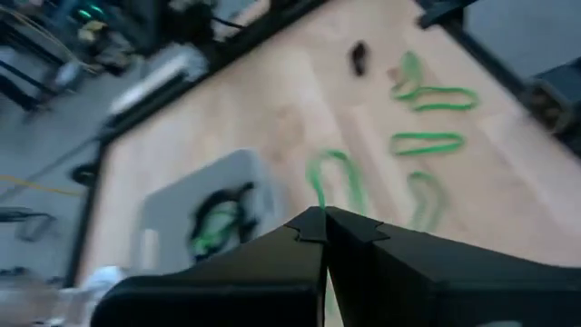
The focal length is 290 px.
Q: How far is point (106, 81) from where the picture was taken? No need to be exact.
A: 11 feet
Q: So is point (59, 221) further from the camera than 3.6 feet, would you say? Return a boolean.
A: true
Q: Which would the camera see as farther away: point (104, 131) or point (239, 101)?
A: point (104, 131)
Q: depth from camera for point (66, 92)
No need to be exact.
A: 12 feet
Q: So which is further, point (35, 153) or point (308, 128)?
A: point (35, 153)
